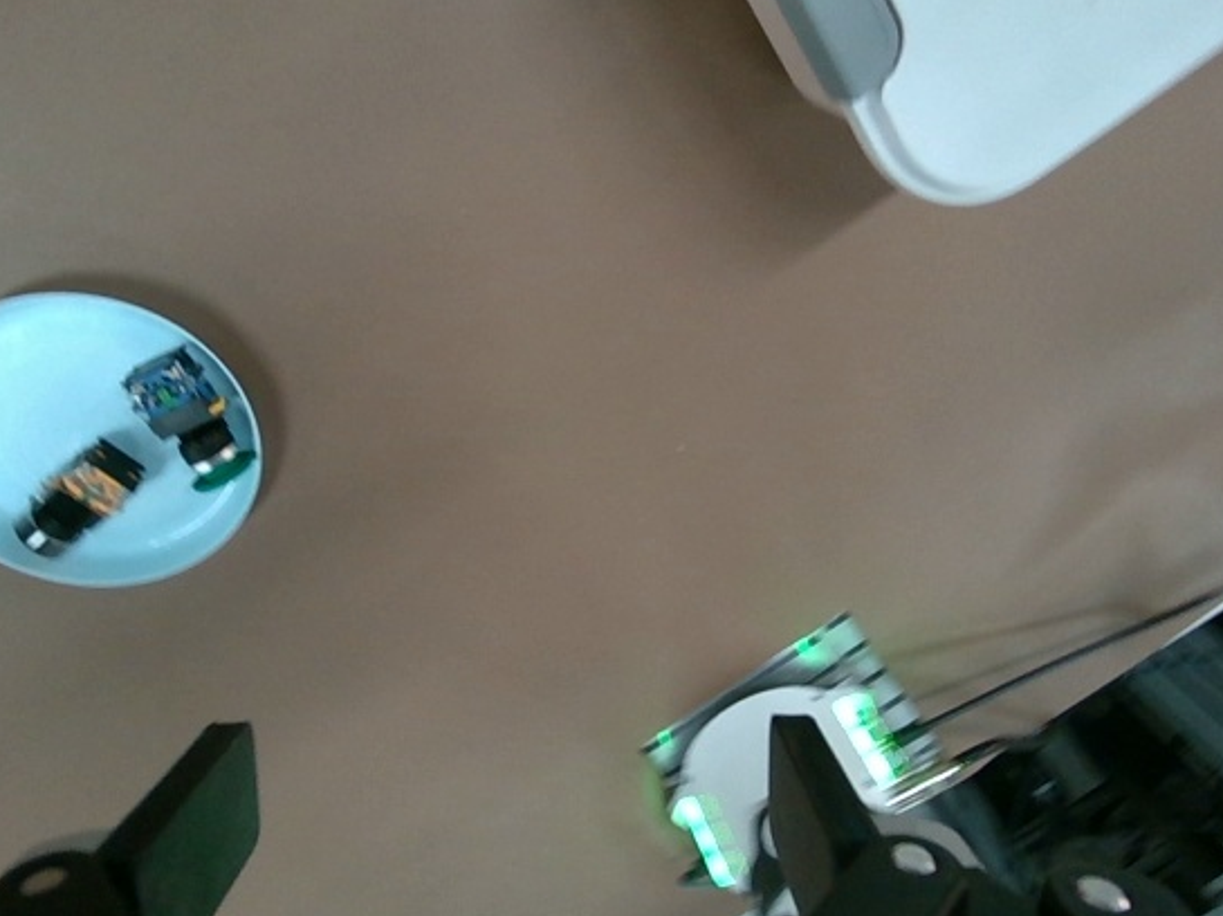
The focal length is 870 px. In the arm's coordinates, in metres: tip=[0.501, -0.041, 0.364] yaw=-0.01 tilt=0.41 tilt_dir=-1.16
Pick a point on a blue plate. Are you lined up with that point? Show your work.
Blue plate: pixel (14, 385)
Where the gripper would land: (436, 233)
Error right in the picture ~ -0.240 m
Error up in the picture ~ -0.066 m
Picture right, in the arm's axes = (cos(yaw), sin(yaw)) = (cos(-0.01), sin(-0.01)) = (1.000, -0.010)
Picture up, in the arm's axes = (-sin(yaw), cos(yaw)) = (0.010, 1.000)
Move = error right * picture right + error up * picture up = -0.240 * (1.000, -0.010) + (-0.066) * (0.010, 1.000) = (-0.241, -0.064) m
Target = tip + move = (0.501, -0.041) + (-0.241, -0.064) = (0.260, -0.105) m
Length of the move = sqrt((-0.241)**2 + (-0.064)**2) = 0.249 m
Lined up (within 0.02 m)? 0.249 >= 0.02, so no
